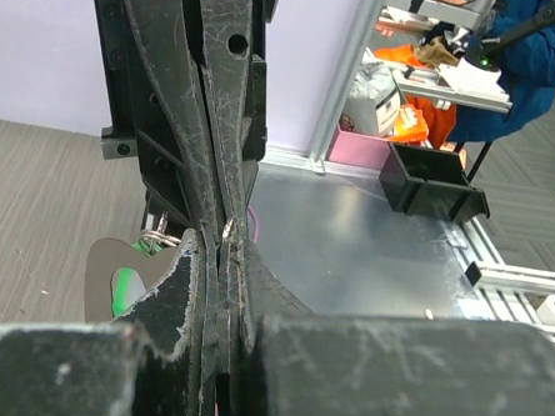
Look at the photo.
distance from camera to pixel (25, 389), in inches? 1.2 inches
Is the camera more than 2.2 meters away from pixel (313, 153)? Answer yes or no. No
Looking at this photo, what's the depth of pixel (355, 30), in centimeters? 79.4 centimeters
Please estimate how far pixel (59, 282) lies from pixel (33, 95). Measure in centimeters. 39.0 centimeters
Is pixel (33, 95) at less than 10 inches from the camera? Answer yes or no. No
